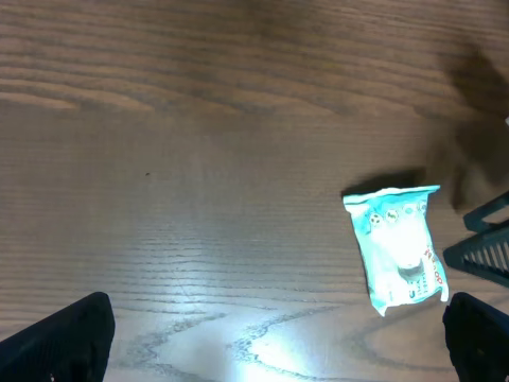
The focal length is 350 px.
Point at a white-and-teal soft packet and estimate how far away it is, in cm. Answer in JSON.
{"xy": [404, 268], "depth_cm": 31.9}
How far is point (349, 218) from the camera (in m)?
0.329
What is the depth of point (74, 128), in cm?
28.8
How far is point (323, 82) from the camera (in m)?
0.318
